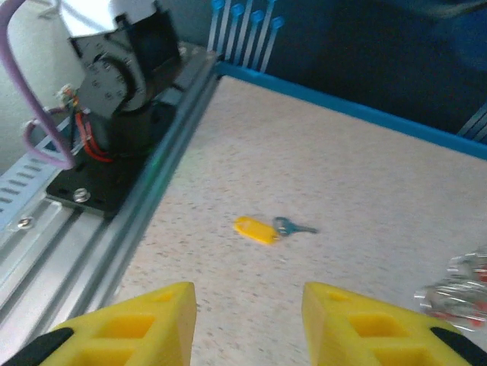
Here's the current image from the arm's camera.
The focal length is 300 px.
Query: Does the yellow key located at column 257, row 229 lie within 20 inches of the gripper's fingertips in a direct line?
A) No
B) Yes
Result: B
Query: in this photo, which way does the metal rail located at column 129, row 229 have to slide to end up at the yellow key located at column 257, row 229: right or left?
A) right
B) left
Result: A
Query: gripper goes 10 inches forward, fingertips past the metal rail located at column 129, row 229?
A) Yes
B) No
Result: A
